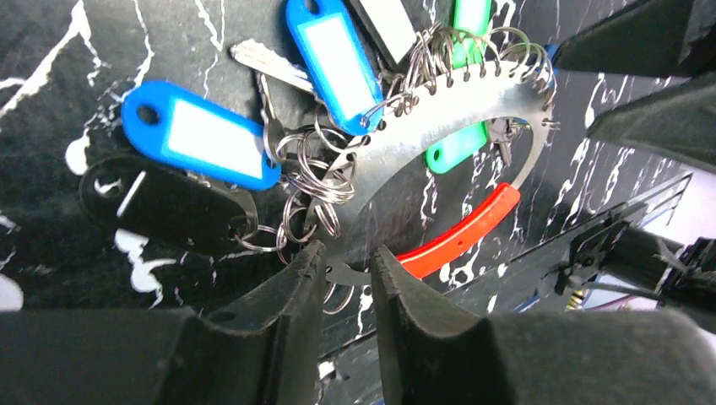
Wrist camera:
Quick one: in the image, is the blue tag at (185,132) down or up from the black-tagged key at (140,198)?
up
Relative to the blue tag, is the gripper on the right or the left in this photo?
right
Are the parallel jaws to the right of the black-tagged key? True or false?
true
